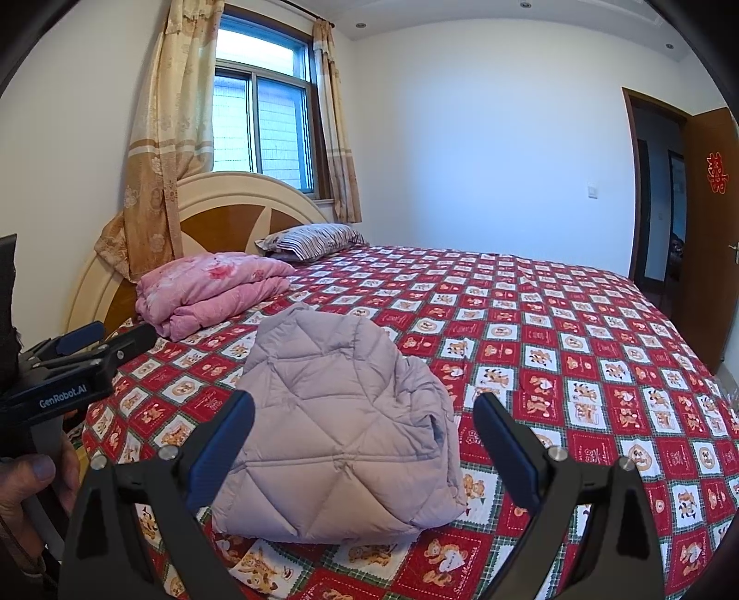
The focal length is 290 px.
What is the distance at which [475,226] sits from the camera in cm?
211.6

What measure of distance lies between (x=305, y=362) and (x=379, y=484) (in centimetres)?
19.1

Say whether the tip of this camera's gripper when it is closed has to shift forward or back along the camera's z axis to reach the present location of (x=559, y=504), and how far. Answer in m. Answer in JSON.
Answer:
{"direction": "back", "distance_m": 0.081}

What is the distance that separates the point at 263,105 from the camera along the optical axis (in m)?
1.413

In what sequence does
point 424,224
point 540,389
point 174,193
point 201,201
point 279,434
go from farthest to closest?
point 424,224 > point 201,201 > point 174,193 > point 540,389 > point 279,434

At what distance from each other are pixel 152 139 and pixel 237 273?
2.461 feet

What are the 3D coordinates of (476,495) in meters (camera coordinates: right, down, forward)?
(0.138, 0.216, 0.268)

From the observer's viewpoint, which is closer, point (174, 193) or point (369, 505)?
point (369, 505)

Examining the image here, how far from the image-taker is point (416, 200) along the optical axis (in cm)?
224.6

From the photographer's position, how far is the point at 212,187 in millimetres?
1135

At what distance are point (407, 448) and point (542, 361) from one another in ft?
1.367

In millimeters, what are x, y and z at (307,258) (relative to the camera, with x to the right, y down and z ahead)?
(-260, -279, 1351)

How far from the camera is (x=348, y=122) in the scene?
2.070 metres

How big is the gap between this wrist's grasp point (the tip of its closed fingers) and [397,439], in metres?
0.155

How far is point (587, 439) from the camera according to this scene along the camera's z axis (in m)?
0.296

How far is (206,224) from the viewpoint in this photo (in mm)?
1161

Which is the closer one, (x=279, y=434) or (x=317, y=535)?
(x=317, y=535)

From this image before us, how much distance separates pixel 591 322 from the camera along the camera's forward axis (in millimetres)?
609

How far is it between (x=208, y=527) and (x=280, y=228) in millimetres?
1606

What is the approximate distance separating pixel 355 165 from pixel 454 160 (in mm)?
875

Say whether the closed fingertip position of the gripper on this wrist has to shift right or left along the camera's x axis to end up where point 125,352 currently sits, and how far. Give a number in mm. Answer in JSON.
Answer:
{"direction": "left", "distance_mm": 140}

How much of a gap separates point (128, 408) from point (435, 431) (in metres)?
0.576

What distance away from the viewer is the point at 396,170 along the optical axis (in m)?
2.197

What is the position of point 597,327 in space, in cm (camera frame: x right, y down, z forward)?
(65.2, 3.5, 57.8)

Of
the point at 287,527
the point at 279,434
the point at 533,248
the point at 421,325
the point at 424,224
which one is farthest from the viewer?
the point at 424,224

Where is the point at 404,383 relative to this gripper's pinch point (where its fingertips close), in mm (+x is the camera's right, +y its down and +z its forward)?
(54, 51, 223)

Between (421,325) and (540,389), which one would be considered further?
(421,325)
